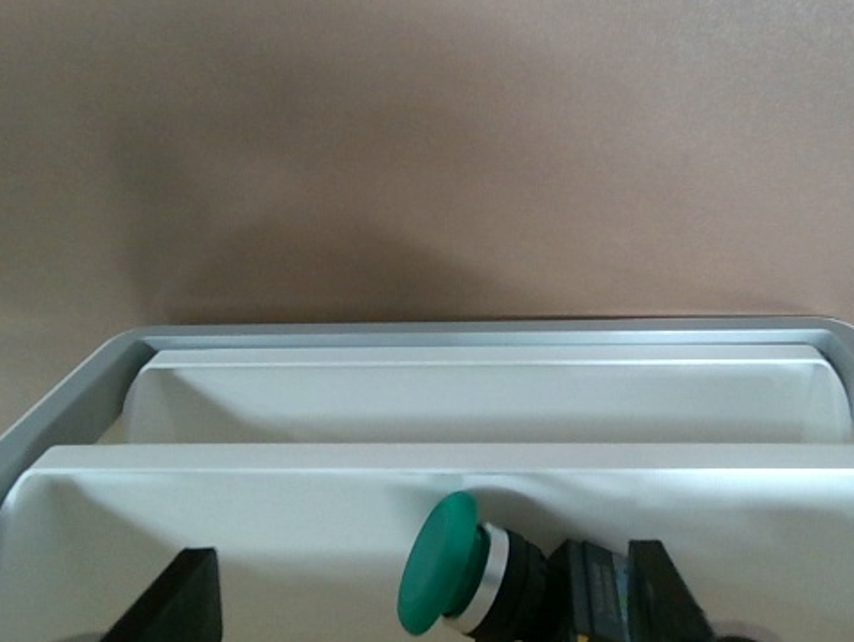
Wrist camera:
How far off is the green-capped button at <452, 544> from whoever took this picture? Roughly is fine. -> 18 centimetres.
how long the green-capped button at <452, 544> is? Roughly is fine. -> 4 centimetres.
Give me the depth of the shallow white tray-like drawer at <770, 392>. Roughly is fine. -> 24 centimetres.
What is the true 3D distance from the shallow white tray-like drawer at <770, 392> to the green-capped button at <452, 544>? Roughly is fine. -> 13 centimetres.
